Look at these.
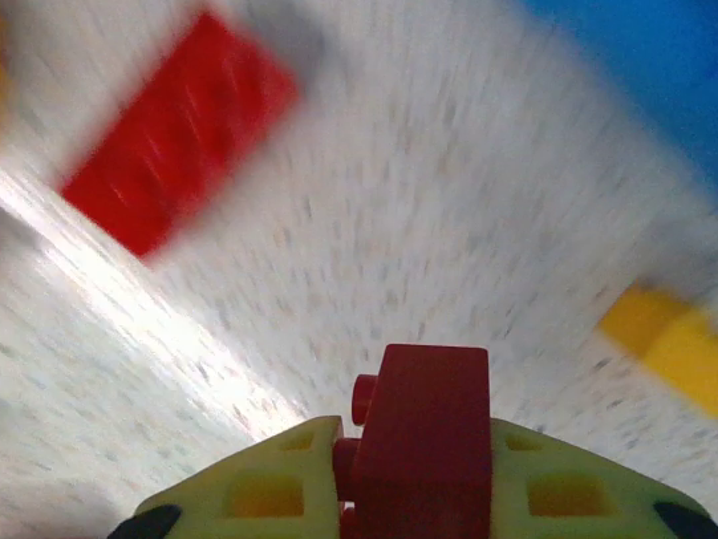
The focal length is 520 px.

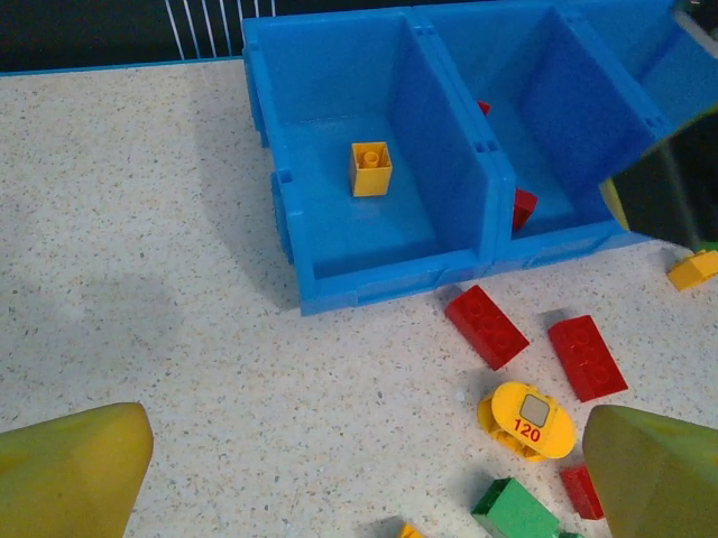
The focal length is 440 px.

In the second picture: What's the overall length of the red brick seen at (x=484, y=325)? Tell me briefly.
That's around 6.3 cm.
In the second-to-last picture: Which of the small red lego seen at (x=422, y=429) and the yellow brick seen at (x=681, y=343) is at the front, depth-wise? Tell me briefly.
The small red lego sits closer.
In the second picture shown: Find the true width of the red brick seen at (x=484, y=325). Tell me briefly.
About 3.7 cm across.
